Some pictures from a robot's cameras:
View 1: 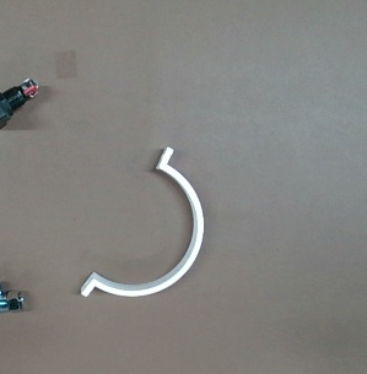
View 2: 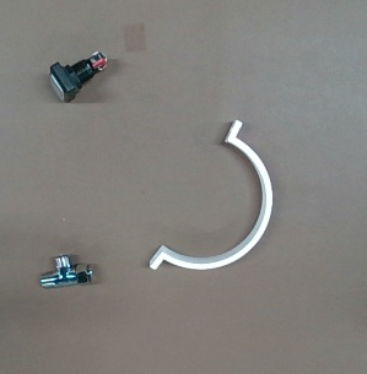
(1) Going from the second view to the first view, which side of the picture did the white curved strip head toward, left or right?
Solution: left
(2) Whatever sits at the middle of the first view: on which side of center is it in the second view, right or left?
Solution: right
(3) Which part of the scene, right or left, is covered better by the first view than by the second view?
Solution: right
